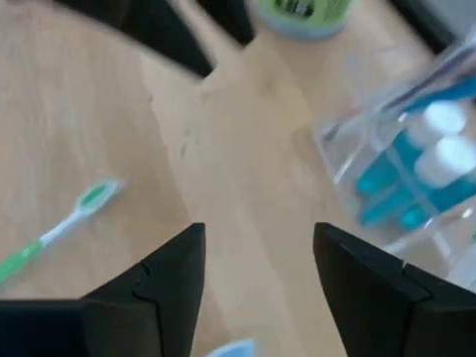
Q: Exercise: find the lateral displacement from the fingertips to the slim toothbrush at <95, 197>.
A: Looks like 109 millimeters left.
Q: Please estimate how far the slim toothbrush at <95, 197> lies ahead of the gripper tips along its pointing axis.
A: It's 121 millimeters.
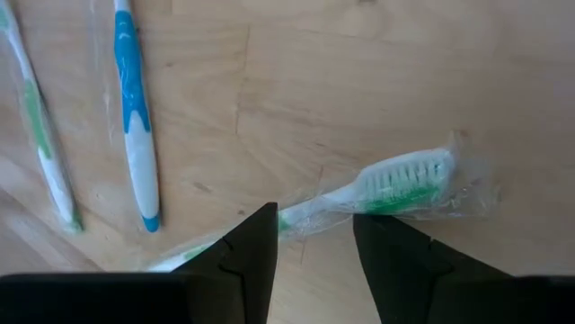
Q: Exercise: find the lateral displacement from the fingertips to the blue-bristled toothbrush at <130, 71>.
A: Looks like 70 millimeters left.
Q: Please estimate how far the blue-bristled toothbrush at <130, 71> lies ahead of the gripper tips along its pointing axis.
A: It's 18 millimeters.
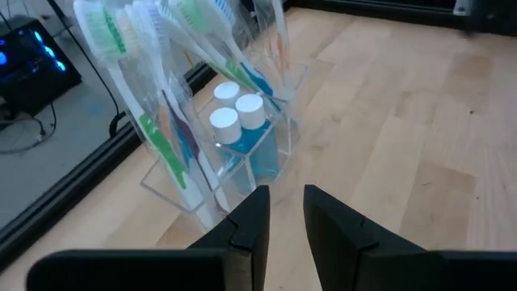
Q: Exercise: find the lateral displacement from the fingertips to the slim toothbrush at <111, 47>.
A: Looks like 88 millimeters left.
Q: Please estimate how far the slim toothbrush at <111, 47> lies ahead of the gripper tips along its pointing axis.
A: It's 48 millimeters.
